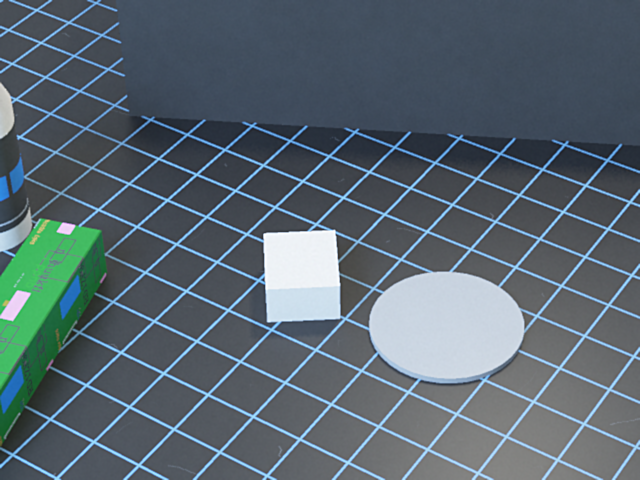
(1) From this vantage point, how far off is the coaster near 446,327, in m? No need to be exact.
Solution: The distance from the camera to the coaster near 446,327 comes out to 1.04 meters.
(2) i need the depth for the block near 301,276
Report lengths in m. No need to be exact.
Solution: The block near 301,276 has a depth from the camera of 1.05 meters.
(3) How far away from the viewer does the spot at 87,307 sit, in m? No need to be exact.
Solution: The z-distance from the camera to the spot at 87,307 is 1.07 meters.
(4) please estimate depth for the spot at 181,20
Report lengths in m. No need to be exact.
Solution: Looking through the camera, the spot at 181,20 is about 1.16 meters away.
(5) Estimate depth: the spot at 413,57. Report lengths in m. No need to be exact.
Solution: The spot at 413,57 has a depth from the camera of 1.16 meters.
(6) Give an estimate of the distance between the coaster near 446,327 and the spot at 457,7. Report lengths in m. No need to be exact.
Solution: A string stretched from the coaster near 446,327 to the spot at 457,7 would measure 0.23 meters.
